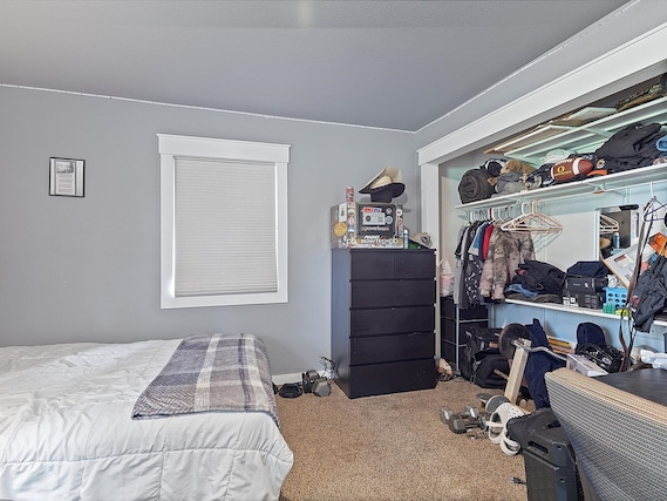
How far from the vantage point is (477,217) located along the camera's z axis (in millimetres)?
3776

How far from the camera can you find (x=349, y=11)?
174 cm

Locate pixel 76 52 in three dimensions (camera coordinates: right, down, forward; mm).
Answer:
(-1589, -1225, 2038)

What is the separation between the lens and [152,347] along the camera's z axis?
7.61 feet

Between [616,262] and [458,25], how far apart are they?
1.86m

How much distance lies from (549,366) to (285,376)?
6.87 feet

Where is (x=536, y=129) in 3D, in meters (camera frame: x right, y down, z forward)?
(1.50, -0.90, 2.59)

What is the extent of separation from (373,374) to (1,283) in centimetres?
293

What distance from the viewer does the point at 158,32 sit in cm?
187

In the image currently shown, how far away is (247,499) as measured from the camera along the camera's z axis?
4.41 feet

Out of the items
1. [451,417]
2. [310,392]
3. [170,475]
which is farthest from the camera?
[310,392]

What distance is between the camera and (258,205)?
3.06 meters

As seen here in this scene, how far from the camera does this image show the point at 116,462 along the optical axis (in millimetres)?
1277

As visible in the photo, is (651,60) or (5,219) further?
(5,219)

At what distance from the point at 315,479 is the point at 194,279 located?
1817 millimetres

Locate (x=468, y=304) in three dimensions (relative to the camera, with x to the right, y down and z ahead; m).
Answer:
(1.24, 0.50, 3.20)

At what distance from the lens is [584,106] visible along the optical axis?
2302mm

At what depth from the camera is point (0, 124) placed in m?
2.41

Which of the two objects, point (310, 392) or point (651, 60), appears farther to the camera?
point (310, 392)

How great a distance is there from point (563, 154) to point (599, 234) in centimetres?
69

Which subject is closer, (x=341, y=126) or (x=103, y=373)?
(x=103, y=373)

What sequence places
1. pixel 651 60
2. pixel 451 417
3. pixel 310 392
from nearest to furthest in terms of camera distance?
pixel 651 60, pixel 451 417, pixel 310 392

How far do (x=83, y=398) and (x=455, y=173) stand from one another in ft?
12.3
